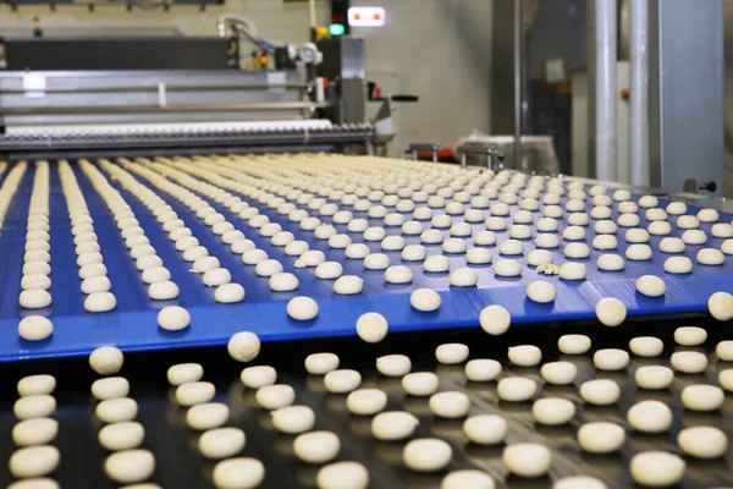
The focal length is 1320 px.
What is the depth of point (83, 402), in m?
1.64
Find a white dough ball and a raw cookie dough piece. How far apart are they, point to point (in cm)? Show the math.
White dough ball: at (703, 441), depth ≈ 139.0 cm
Raw cookie dough piece: at (426, 455), depth ≈ 138.5 cm
Gap across the image ≈ 29.1 cm
Depth gap = 139.0 − 138.5 = 0.5 cm
Total distance = √(gap across the image² + depth gap²) = √(29.1² + 0.5²) = 29.1 cm
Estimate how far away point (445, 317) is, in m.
1.81
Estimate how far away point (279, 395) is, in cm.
157.9
